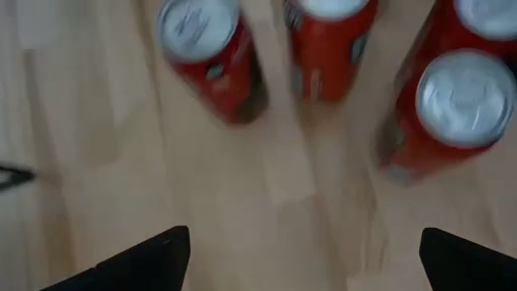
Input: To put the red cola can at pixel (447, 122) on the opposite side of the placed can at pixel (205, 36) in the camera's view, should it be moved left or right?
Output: Left.
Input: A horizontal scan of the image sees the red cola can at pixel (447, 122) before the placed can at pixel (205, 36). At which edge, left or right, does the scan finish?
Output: Left.
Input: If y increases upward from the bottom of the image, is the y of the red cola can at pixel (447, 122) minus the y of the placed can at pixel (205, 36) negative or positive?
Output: Negative.
